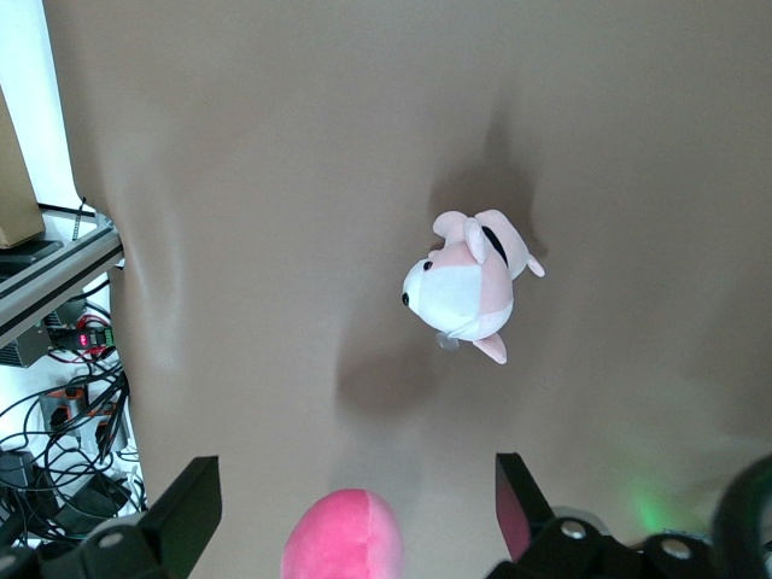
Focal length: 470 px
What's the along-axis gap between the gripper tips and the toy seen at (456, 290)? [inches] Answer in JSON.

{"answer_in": 11.9}

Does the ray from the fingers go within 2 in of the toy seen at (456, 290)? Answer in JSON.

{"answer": false}

